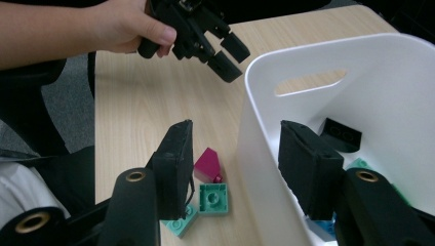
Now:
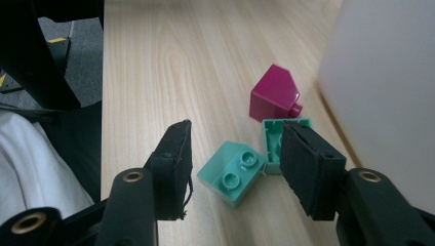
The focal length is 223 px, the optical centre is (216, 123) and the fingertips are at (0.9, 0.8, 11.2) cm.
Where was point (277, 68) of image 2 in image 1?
[210, 150]
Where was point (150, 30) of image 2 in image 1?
[130, 104]
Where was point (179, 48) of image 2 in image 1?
[150, 121]
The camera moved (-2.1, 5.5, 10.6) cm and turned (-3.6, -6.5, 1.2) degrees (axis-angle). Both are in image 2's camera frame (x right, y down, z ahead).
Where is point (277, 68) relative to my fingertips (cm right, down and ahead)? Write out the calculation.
Match in image 1: (210, 150)
Lens distortion: small
Corrected for the turn = (210, 150) rotated by (3.6, 6.5, -1.2) degrees = (236, 136)
Shift in y = 136 − 68 = 68 px
Pixels from centre = 136 − 123 = 13 px
Depth = (focal length × move down − pixels from centre × move ahead) ÷ shift = (223 × 5.5 − 13 × 10.6) ÷ 68 = (1226.5 − 137.8) ÷ 68 = 1088.7 ÷ 68 = 16.0 cm
Right of the camera = (x − centre x) × depth ÷ focal length = (277 − 216) × 16.0 ÷ 223 = 4.4 cm
Down from the camera = (y − centre y) × depth ÷ focal length = (68 − 123) × 16.0 ÷ 223 = -3.9 cm
Offset = (right, down, depth) − fingertips = (4.4, -3.9, 16.0) − (0.9, 0.8, 11.2) = (3.5, -4.7, 4.8) cm
Would the fingertips close on that exact spot? no
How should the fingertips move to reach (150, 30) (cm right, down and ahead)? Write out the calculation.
Match in image 1: (130, 104)
Lens distortion: small
Corrected for the turn = (130, 104) rotated by (3.6, 6.5, -1.2) degrees = (157, 92)
Shift in y = 92 − 30 = 62 px
Pixels from centre = 92 − 123 = -31 px
Depth = (focal length × move down − pixels from centre × move ahead) ÷ shift = (223 × 5.5 − (-31) × 10.6) ÷ 62 = (1226.5 − (-328.6)) ÷ 62 = 1555.1 ÷ 62 = 25.1 cm
Right of the camera = (x − centre x) × depth ÷ focal length = (150 − 216) × 25.1 ÷ 223 = -7.4 cm
Down from the camera = (y − centre y) × depth ÷ focal length = (30 − 123) × 25.1 ÷ 223 = -10.5 cm
Offset = (right, down, depth) − fingertips = (-7.4, -10.5, 25.1) − (0.9, 0.8, 11.2) = (-8.3, -11.3, 13.9) cm
Would the fingertips close on that exact spot? no
